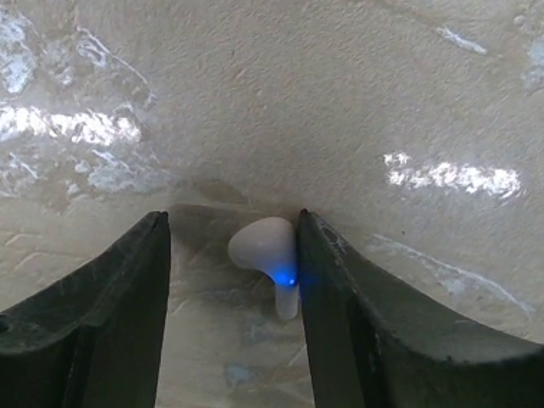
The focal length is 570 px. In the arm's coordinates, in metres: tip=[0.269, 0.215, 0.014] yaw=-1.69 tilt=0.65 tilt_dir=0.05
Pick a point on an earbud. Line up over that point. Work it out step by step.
Earbud: at (263, 247)
Going straight down, the gripper lands at: (234, 219)
Error right in the image ≈ 0.008 m
Error up in the image ≈ -0.006 m
Image right, in the arm's axes = (cos(yaw), sin(yaw)) = (cos(-1.69), sin(-1.69)) = (-0.119, -0.993)
Image up, in the arm's axes = (-sin(yaw), cos(yaw)) = (0.993, -0.119)
Move = error right × image right + error up × image up = 0.008 × (-0.119, -0.993) + (-0.006) × (0.993, -0.119) = (-0.007, -0.007) m
New position = tip + move = (0.269, 0.215) + (-0.007, -0.007) = (0.262, 0.208) m
Length of the move = √((-0.007)² + (-0.007)²) = 0.010 m
Lined up already (within 0.02 m)? 0.010 < 0.02, so yes
